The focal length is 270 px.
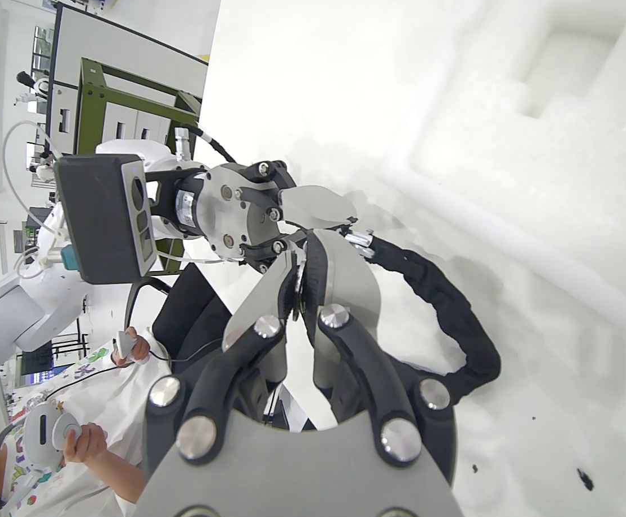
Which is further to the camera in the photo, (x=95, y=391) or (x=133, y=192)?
(x=95, y=391)

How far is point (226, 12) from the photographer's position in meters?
0.427

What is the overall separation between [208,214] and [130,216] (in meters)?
0.083

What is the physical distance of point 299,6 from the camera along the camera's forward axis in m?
0.311

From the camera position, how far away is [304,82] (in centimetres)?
31.4

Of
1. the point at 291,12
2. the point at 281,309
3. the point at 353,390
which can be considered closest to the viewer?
the point at 353,390

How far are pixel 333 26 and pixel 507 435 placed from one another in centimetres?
41.1

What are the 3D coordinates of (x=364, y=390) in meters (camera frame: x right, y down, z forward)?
(0.013, 0.034, 0.070)

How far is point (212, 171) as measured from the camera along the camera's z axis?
20.6 cm

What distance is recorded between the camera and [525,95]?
14.5 centimetres

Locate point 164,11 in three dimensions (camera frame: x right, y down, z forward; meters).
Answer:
(-1.522, -2.528, 2.524)

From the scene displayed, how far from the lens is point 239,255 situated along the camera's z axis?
218mm

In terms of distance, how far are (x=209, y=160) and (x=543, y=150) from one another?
50.6 cm

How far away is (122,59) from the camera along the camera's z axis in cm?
132.3

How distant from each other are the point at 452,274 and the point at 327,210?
0.115 m

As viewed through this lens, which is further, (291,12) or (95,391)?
(95,391)

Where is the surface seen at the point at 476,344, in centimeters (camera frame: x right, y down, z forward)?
(10.9, 5.8, 17.9)

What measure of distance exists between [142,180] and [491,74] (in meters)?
0.217

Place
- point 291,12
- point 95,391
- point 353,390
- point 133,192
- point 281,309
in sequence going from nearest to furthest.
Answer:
point 353,390 < point 281,309 < point 133,192 < point 291,12 < point 95,391

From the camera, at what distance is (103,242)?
0.133 meters

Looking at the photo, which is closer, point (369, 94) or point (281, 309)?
point (281, 309)

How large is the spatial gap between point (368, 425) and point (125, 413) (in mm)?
885

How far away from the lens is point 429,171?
181mm
